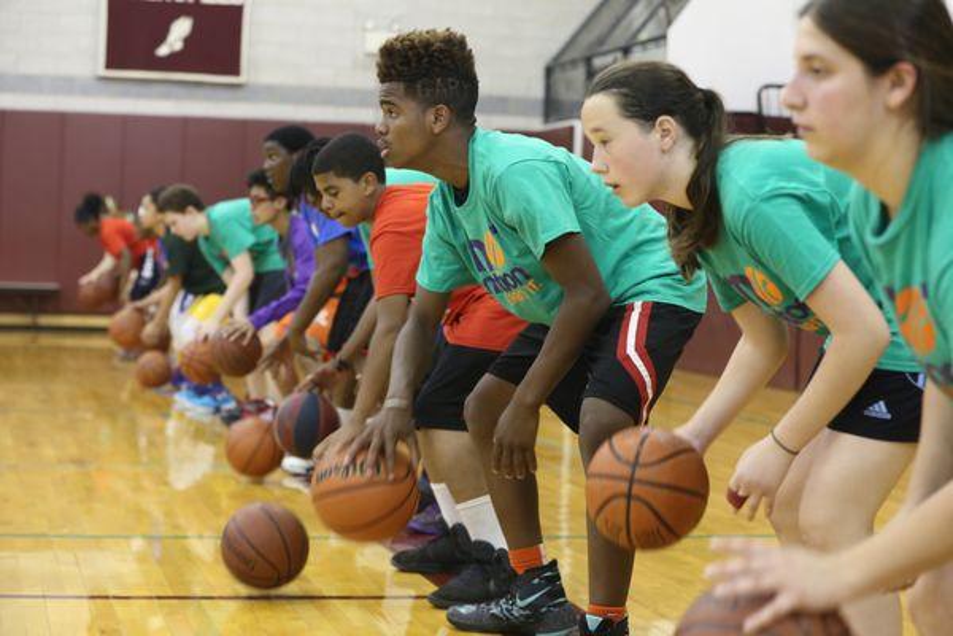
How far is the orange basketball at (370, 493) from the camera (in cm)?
378.5
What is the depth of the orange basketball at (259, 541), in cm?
461.7
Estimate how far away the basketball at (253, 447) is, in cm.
667.6
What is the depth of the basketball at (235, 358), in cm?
769.1
